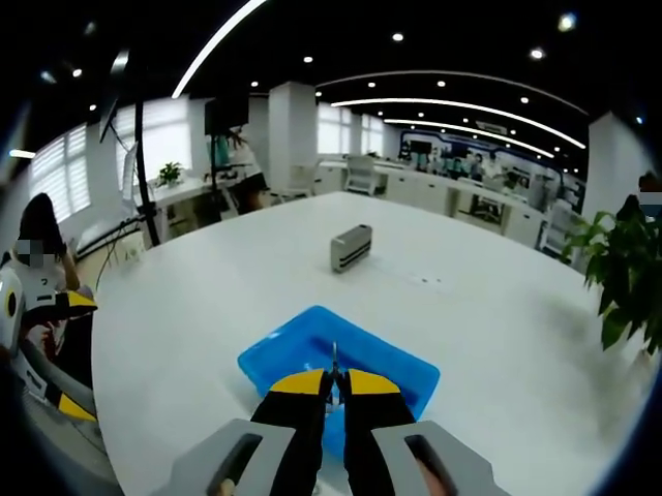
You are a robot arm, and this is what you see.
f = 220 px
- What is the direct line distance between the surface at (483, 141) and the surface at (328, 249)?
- Close to 6.01 m.
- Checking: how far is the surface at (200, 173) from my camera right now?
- The depth is 3.51 m.
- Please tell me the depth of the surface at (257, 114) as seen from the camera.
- About 3.75 m from the camera.
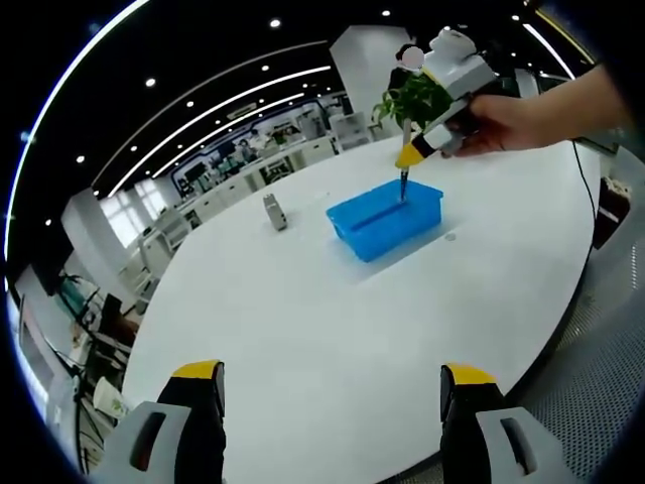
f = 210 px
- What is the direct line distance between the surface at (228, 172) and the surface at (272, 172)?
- Close to 1.24 m.
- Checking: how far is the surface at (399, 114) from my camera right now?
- The depth is 0.59 m.
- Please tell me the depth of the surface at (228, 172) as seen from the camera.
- About 4.54 m from the camera.
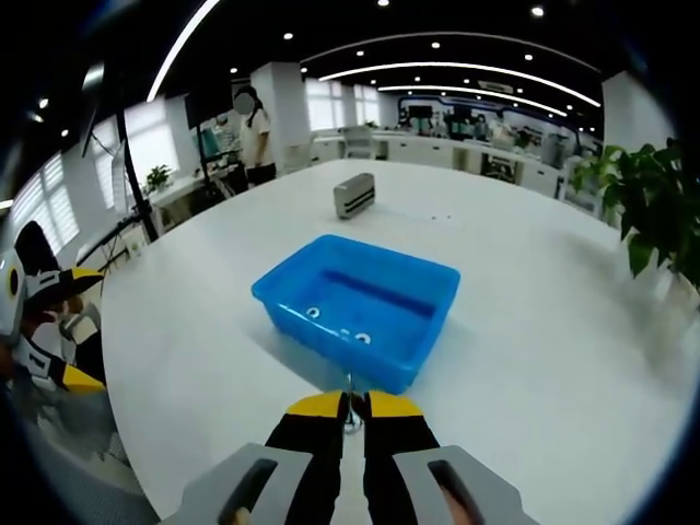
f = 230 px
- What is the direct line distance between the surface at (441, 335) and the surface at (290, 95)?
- Close to 4.65 m.
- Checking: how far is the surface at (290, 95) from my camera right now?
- The depth is 3.12 m.
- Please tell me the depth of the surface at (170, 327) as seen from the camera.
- About 0.24 m from the camera.
